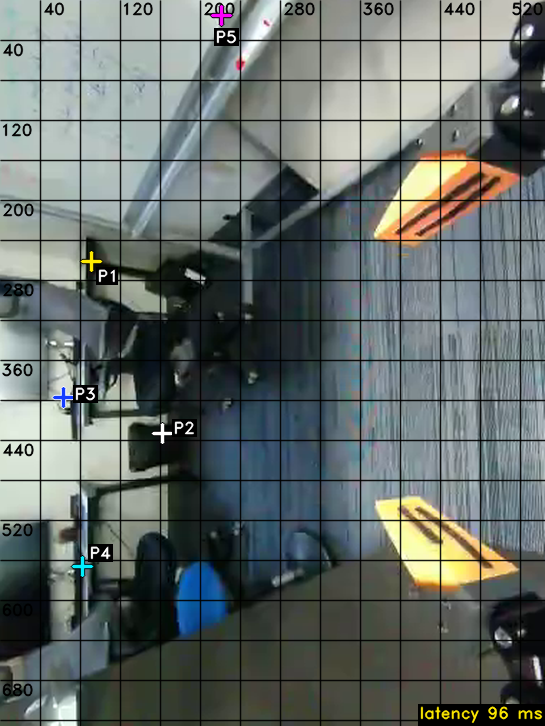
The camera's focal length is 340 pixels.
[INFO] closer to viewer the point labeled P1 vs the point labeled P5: The point labeled P5.
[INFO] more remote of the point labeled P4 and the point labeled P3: The point labeled P3.
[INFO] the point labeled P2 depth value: 281 centimeters.
